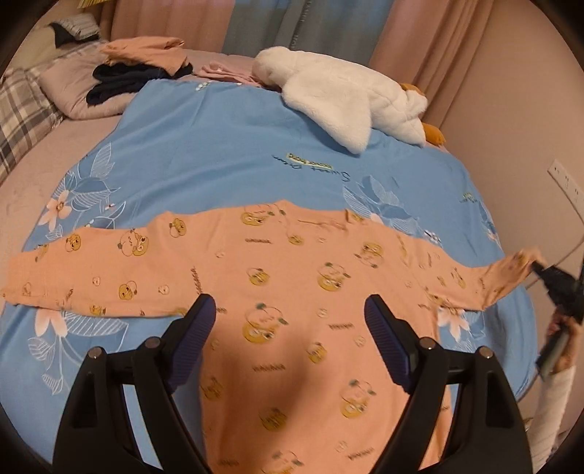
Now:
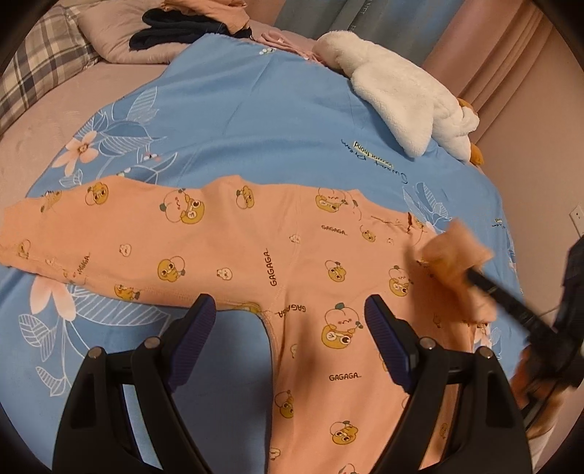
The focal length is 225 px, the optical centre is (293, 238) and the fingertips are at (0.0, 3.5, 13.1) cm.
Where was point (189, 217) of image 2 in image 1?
[138, 250]
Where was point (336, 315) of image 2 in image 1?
[257, 315]
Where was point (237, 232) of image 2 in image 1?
[172, 256]
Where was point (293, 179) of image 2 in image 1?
[222, 203]
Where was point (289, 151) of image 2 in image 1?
[220, 178]
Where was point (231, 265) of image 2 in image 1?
[168, 282]
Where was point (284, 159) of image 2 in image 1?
[214, 186]
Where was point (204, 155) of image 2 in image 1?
[146, 199]
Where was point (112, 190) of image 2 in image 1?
[83, 238]
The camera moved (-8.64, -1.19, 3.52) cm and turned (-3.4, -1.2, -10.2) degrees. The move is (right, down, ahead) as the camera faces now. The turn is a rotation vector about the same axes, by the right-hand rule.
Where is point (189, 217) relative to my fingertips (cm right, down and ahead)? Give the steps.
Same point in image 1: (138, 250)
Lens distortion: too large to triangulate
Depth by eye ≈ 20.1 cm
Right of the camera ≈ -10.0 cm
Down from the camera ≈ -2.1 cm
Offset = (right, down, depth) - fingertips = (-10.0, -2.1, 20.1) - (0.0, 3.5, 13.1) = (-10.0, -5.6, 7.0) cm
If I closed now, would that point be between the fingertips? no
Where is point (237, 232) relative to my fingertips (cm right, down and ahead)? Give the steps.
Same point in image 1: (172, 256)
Lens distortion: too large to triangulate
Depth by eye ≈ 20.4 cm
Right of the camera = (x - centre x) × depth / focal length = (237 - 293) × 20.4 / 225 = -5.1 cm
Down from the camera = (y - centre y) × depth / focal length = (232 - 238) × 20.4 / 225 = -0.5 cm
Offset = (right, down, depth) - fingertips = (-5.1, -0.5, 20.4) - (0.0, 3.5, 13.1) = (-5.1, -4.0, 7.3) cm
If I closed now, would that point be between the fingertips? no
